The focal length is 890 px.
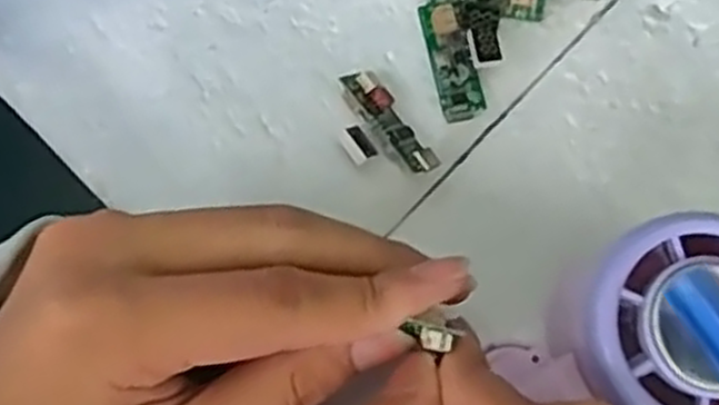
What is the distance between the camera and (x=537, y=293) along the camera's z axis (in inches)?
10.69

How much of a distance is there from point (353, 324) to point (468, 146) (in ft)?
0.317

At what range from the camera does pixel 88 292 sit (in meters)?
0.197

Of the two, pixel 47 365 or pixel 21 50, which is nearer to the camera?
pixel 47 365

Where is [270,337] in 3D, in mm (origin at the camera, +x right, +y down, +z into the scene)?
(-20, 30, 204)

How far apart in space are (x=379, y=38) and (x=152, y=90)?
76 millimetres

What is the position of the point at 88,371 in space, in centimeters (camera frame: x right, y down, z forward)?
(-5.8, 3.6, 19.6)

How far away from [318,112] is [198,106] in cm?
3.9

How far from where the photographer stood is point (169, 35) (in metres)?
0.293

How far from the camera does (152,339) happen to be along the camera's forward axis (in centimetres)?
19.7

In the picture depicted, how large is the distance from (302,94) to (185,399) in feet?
0.348

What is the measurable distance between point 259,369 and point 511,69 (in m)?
0.131

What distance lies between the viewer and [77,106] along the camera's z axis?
291 mm

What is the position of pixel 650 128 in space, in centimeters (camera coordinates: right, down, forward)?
(9.3, -2.4, 28.4)

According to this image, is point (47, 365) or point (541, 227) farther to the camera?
point (541, 227)

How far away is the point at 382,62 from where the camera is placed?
289 millimetres

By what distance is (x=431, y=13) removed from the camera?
0.286 meters

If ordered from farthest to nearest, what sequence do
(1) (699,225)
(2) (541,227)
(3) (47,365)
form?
(2) (541,227)
(1) (699,225)
(3) (47,365)

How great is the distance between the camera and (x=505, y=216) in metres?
0.279

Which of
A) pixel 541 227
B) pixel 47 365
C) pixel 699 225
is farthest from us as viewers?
pixel 541 227

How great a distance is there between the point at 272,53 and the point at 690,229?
0.469 feet

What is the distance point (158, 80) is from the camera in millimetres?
288
